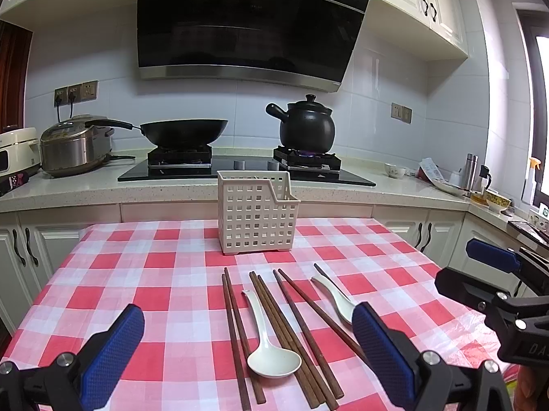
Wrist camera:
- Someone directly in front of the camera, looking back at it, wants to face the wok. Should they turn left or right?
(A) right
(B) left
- A
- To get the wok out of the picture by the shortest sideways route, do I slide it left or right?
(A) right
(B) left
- B
